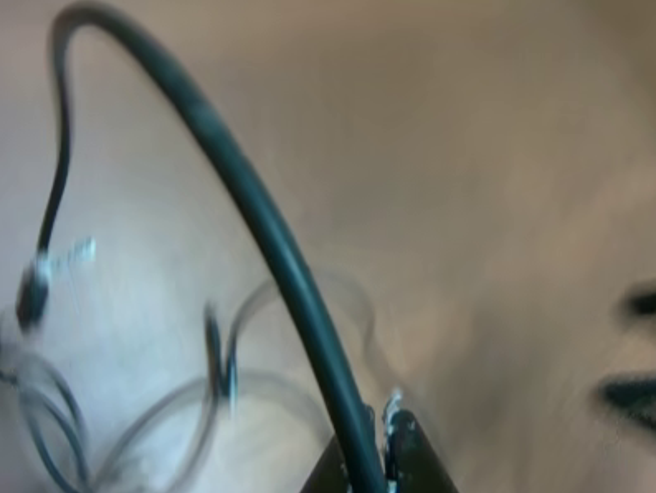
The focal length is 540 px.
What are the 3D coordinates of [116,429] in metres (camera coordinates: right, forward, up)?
(-0.142, 0.382, -0.124)

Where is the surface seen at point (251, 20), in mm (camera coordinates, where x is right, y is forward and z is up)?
(-73, 534, 221)

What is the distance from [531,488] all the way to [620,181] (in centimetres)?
44.7

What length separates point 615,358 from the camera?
601mm

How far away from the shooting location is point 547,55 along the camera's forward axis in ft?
2.398

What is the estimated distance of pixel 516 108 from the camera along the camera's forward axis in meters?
0.664

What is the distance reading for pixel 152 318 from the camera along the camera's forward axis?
1.355 feet

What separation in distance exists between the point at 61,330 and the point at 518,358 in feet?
1.355

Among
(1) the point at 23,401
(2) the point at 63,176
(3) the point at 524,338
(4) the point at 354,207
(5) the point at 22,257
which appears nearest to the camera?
(1) the point at 23,401

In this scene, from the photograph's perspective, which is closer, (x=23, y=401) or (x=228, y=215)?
(x=23, y=401)

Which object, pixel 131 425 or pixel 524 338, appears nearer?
pixel 131 425

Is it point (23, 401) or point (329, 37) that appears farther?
point (329, 37)

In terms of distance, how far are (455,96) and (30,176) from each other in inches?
17.33

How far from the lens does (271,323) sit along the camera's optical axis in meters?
0.449

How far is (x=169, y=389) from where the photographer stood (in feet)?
1.322

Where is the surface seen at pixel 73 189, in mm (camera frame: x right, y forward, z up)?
(-186, 419, 42)

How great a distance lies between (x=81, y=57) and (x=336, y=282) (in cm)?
27.7

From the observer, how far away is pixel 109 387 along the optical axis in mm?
388

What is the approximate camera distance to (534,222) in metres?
0.616

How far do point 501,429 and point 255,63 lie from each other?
425 mm

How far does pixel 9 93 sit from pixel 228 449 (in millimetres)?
309

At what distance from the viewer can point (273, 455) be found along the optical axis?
41.7cm

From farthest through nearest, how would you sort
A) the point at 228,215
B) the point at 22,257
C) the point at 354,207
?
the point at 354,207 → the point at 228,215 → the point at 22,257
